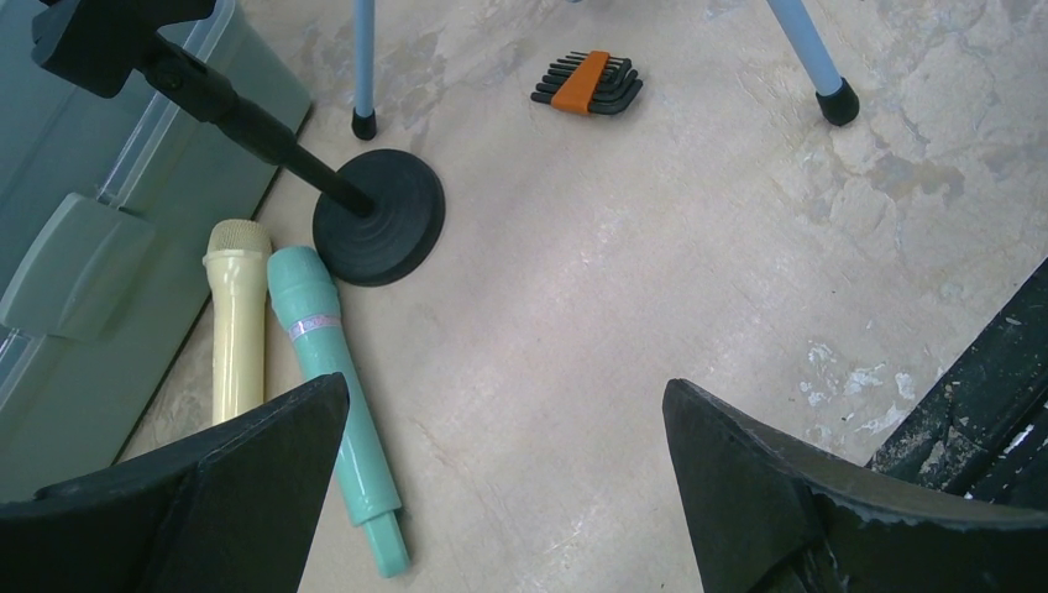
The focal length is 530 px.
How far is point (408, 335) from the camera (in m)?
0.38
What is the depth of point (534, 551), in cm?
32.1
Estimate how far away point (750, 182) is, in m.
0.34
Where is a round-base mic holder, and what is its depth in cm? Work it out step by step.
Position in the image: (372, 246)
Opposite edges: (337, 277), (420, 159)
Size in pixels = sqrt((420 - 337)^2 + (277 - 159)^2) = 144 px
True size ≈ 10.9 cm
Distance = focal length * true size / size in pixels = 530 * 10.9 / 144 = 40.1 cm
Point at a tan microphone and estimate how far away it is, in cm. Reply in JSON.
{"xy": [237, 246], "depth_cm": 39.7}
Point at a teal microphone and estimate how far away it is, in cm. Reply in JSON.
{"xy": [303, 293], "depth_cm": 37.3}
